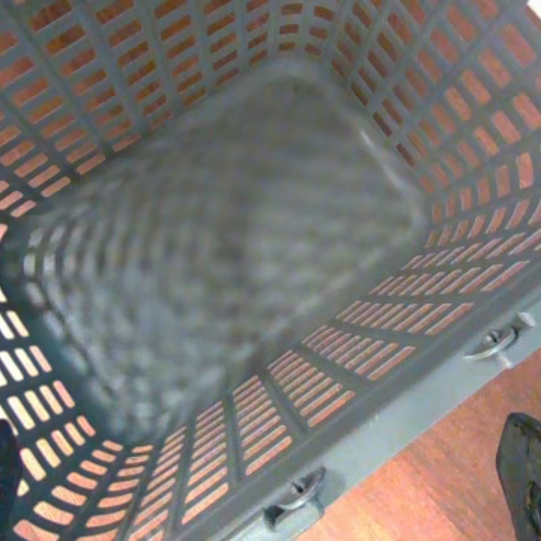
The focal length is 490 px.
Operator check: the grey basket at <193, 230> left or right of TCP? -> Left, no doubt.
Would a 0.1 m advance of the TCP along its approach vector fall short of the grey basket at <193, 230>? Write 1 for yes and 0 for no. -> 1
